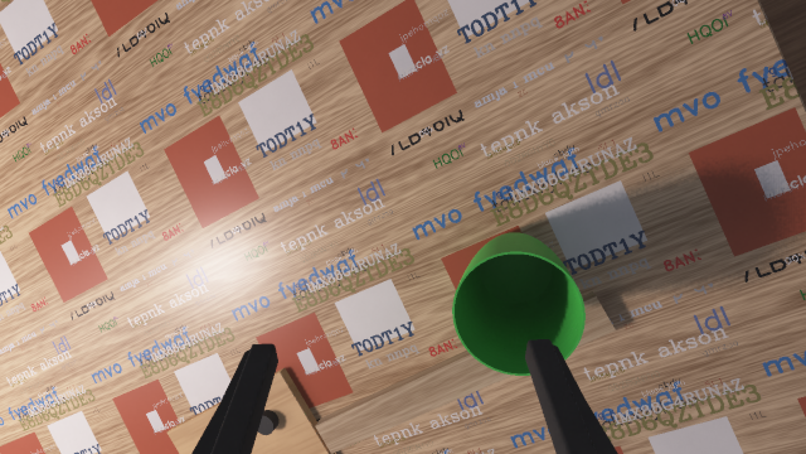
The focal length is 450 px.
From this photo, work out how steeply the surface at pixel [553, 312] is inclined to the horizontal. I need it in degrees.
~86 degrees.
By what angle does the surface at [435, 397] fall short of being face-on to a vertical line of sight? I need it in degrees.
~0 degrees.
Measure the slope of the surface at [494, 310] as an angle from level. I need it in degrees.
~84 degrees.
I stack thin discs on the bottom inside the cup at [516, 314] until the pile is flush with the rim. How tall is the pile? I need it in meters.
~0.098 metres.
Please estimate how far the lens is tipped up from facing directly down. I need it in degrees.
~16 degrees.
